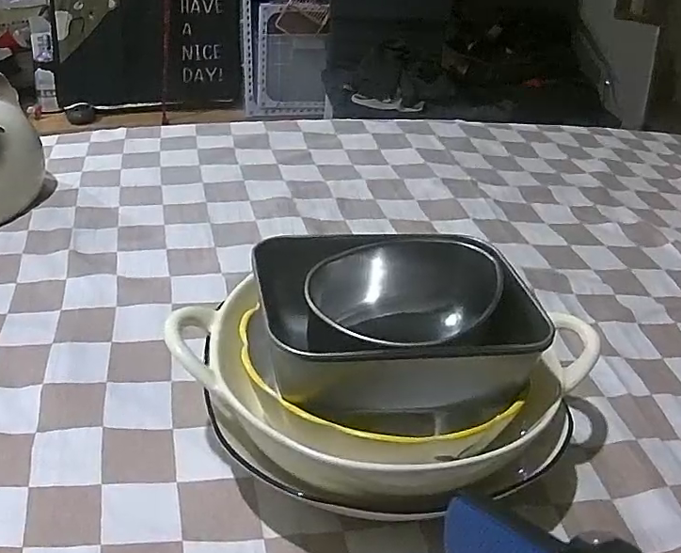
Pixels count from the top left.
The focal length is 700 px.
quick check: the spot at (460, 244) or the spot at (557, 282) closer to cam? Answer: the spot at (460, 244)
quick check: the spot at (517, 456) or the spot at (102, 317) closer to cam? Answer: the spot at (517, 456)
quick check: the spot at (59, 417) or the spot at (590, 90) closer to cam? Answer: the spot at (59, 417)
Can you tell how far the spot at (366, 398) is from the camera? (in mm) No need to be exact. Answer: 306 millimetres
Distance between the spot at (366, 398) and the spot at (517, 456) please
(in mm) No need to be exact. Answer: 80 millimetres
